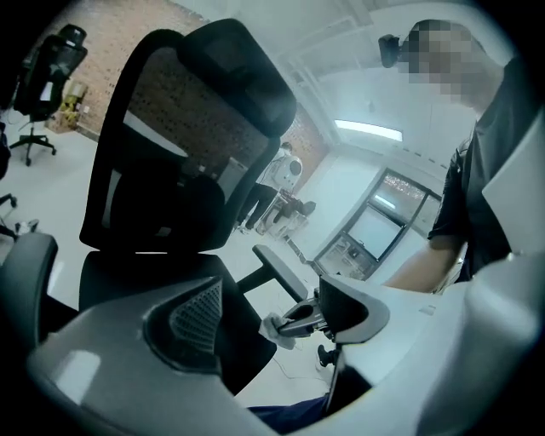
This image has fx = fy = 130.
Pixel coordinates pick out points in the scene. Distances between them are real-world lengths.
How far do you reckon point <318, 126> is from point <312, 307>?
3.19 metres or so.
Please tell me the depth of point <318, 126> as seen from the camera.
The depth is 2.39 metres.
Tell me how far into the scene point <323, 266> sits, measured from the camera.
2.61 metres.
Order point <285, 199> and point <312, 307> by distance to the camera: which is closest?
Pretty sure it's point <312, 307>.
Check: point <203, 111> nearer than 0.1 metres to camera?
No
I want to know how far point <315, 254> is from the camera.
2.55 metres, roughly.
